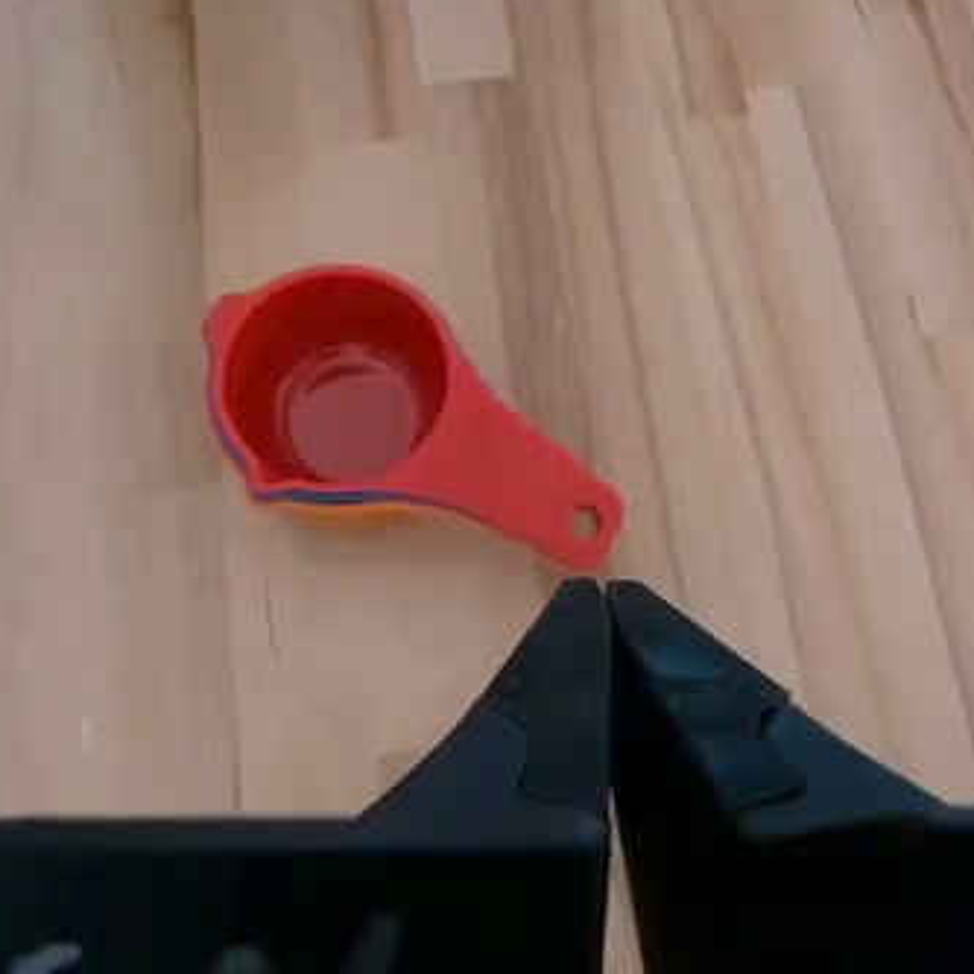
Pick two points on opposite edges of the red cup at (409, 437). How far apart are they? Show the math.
Actual span ≈ 6.5 cm
Edge pixels: (395, 506), (437, 311)
Apparent span = sqrt((437 - 395)^2 + (506 - 311)^2) = 199 px
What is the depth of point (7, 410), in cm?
35.3
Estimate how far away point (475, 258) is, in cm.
38.0
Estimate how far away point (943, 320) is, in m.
0.380
